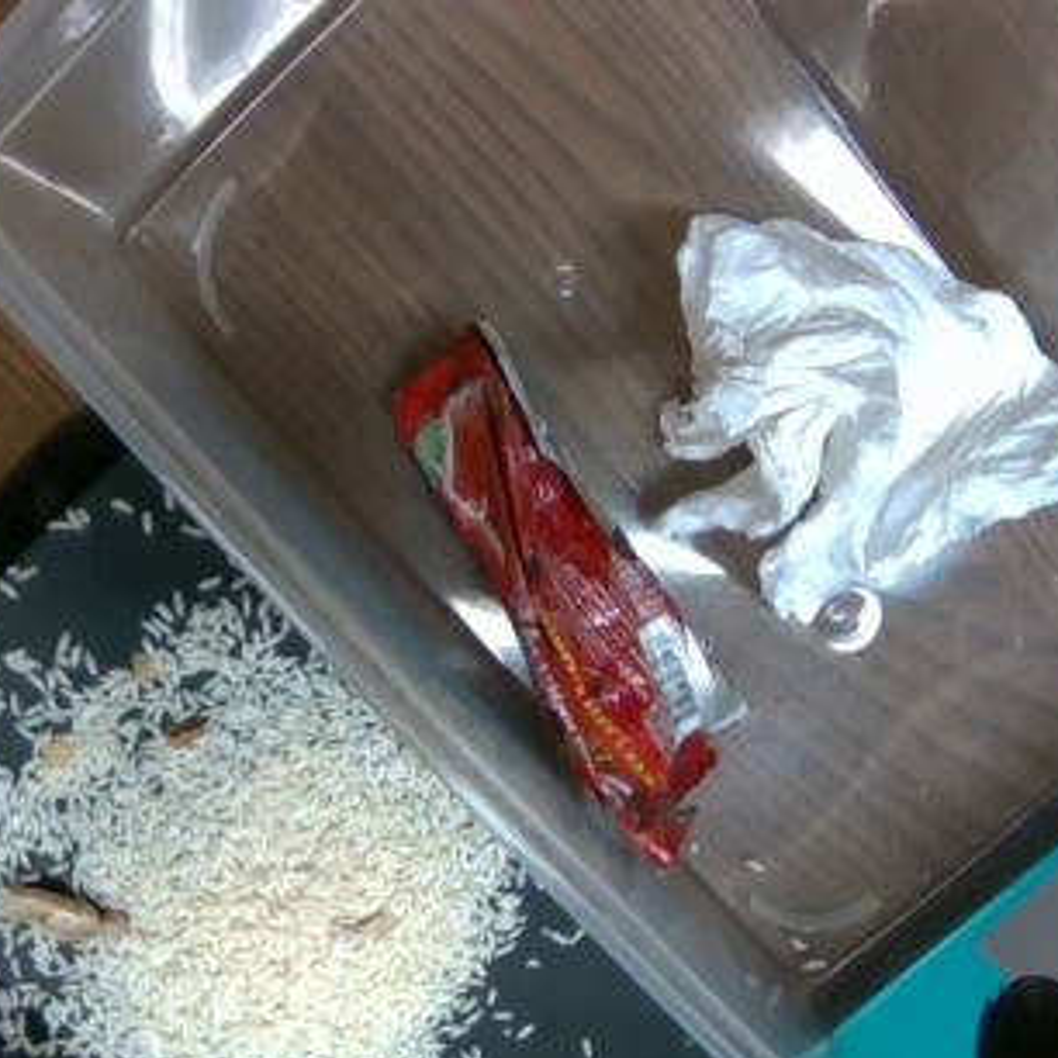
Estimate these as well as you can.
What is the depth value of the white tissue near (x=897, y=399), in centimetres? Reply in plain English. In camera coordinates, the white tissue near (x=897, y=399) has a depth of 24.6 centimetres.
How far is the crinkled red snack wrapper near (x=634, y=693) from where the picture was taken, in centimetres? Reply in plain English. In camera coordinates, the crinkled red snack wrapper near (x=634, y=693) has a depth of 29.1 centimetres.
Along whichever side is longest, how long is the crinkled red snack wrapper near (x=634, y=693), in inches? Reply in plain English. The length of the crinkled red snack wrapper near (x=634, y=693) is about 5.2 inches.
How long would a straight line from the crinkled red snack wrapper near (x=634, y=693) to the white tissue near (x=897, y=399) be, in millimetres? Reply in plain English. The distance from the crinkled red snack wrapper near (x=634, y=693) to the white tissue near (x=897, y=399) is 95 millimetres.
